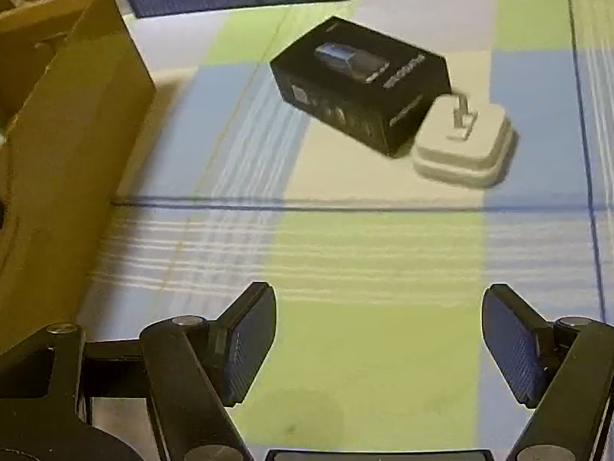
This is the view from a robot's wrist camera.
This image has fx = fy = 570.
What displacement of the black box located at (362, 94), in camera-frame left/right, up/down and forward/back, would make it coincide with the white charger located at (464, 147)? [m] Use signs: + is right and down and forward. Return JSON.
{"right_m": 0.07, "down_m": 0.04, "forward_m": -0.03}
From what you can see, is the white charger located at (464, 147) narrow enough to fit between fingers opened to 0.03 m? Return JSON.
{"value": false}
